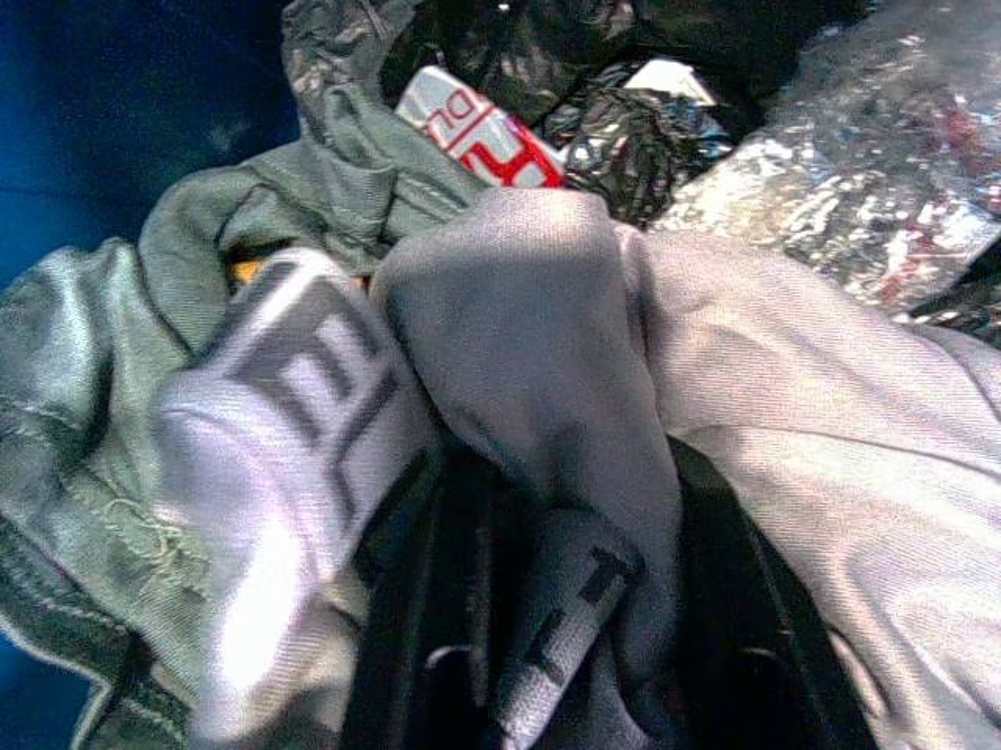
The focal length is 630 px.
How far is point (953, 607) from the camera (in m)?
0.08
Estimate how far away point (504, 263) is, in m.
0.10
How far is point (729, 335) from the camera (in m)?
0.11
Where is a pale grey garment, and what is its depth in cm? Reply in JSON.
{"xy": [297, 422], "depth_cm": 8.0}
